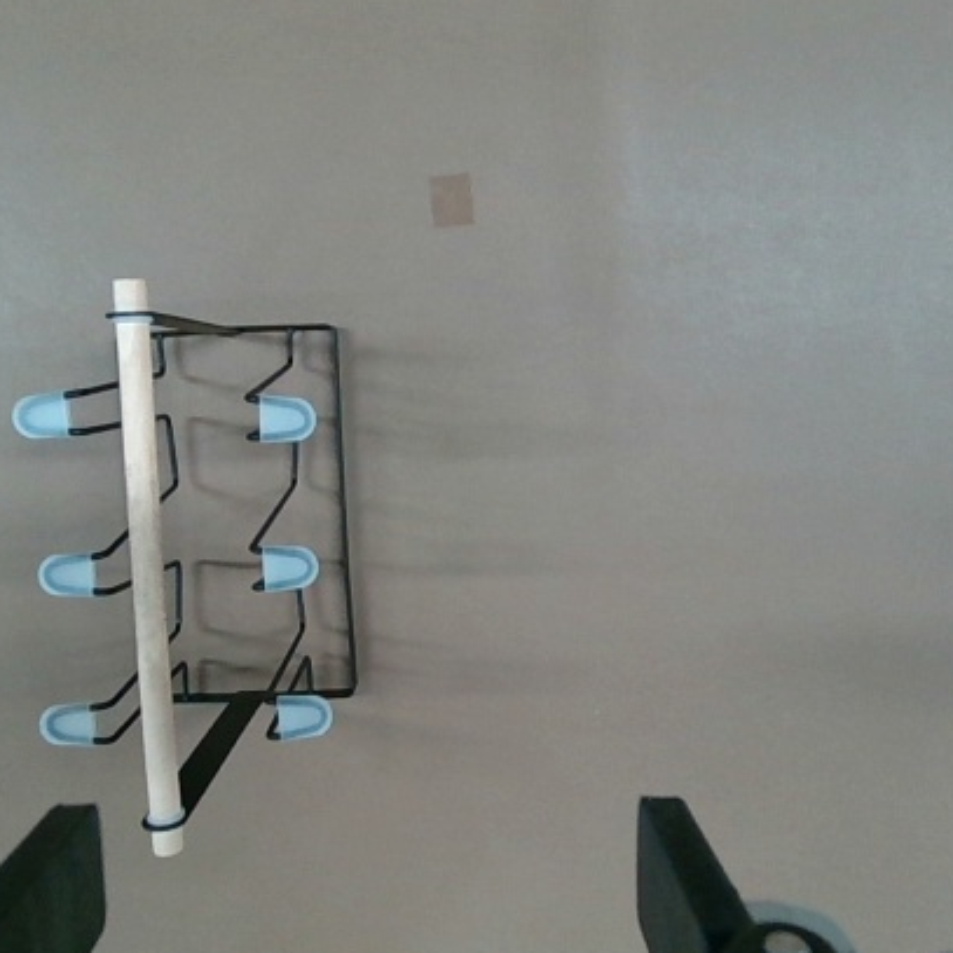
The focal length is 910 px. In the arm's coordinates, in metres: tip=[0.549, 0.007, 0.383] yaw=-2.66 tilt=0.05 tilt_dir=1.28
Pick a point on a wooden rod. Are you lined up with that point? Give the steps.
Wooden rod: pixel (153, 558)
Spot straight below the gripper: (439, 494)
Error right in the image ≈ -0.113 m
Error up in the image ≈ 0.002 m
Image right, in the arm's axes = (cos(yaw), sin(yaw)) = (cos(-2.66), sin(-2.66)) = (-0.886, -0.463)
Image up, in the arm's axes = (-sin(yaw), cos(yaw)) = (0.463, -0.886)
Move = error right · image right + error up · image up = -0.113 · (-0.886, -0.463) + 0.002 · (0.463, -0.886) = (0.101, 0.051) m
Target = tip + move = (0.549, 0.007) + (0.101, 0.051) = (0.650, 0.058) m
Distance to move = √(0.101² + 0.051²) = 0.113 m
Lined up (within 0.02 m)? 0.113 ≥ 0.02, so no
